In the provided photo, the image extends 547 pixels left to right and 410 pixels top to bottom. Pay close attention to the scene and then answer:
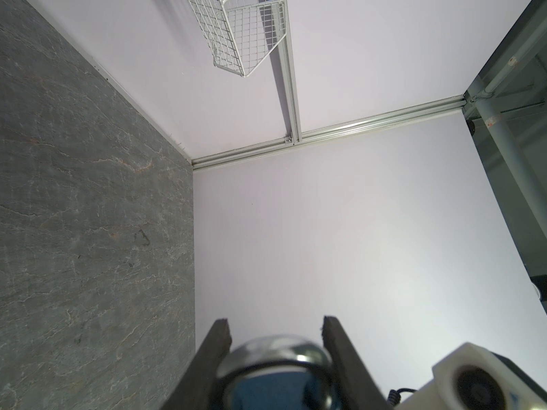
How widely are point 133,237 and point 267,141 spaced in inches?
20.86

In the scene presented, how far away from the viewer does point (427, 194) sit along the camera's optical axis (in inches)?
28.52

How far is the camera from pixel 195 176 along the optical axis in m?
0.855

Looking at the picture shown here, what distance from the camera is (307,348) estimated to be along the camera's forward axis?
0.079 meters

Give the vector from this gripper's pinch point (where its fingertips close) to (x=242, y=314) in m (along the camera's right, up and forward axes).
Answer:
(-0.093, -0.262, 0.608)

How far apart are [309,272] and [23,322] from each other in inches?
23.78

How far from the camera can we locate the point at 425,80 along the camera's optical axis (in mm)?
673

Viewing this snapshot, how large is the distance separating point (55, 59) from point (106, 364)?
0.476 m

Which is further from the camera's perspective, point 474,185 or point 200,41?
point 474,185

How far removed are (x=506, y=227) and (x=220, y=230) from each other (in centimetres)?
85.8

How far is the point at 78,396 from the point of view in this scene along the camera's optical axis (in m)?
0.323

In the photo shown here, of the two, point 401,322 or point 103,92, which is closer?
point 103,92

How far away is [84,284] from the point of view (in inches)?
14.15

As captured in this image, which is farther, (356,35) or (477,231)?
(477,231)

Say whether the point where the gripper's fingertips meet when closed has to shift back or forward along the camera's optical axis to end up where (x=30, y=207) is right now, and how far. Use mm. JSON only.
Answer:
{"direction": "forward", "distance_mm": 209}

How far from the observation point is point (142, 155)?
552 mm

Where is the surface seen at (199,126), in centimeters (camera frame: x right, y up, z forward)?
(-23.0, 22.9, 71.0)

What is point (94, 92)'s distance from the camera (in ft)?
1.450

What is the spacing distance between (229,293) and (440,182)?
73.4 cm

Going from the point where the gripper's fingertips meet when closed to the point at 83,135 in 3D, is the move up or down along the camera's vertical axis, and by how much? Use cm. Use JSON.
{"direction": "up", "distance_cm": 16.5}

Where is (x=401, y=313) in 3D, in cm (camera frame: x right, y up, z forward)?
(35.7, -28.3, 65.2)

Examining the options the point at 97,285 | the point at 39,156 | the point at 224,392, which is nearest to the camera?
the point at 224,392

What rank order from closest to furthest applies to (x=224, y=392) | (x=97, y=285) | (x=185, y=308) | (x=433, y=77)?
(x=224, y=392) → (x=97, y=285) → (x=185, y=308) → (x=433, y=77)

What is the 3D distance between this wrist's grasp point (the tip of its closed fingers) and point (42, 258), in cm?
37.8

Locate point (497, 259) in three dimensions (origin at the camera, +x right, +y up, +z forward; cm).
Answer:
(62.7, -14.2, 65.4)

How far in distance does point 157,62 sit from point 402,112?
740mm

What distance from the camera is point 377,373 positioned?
62.2 cm
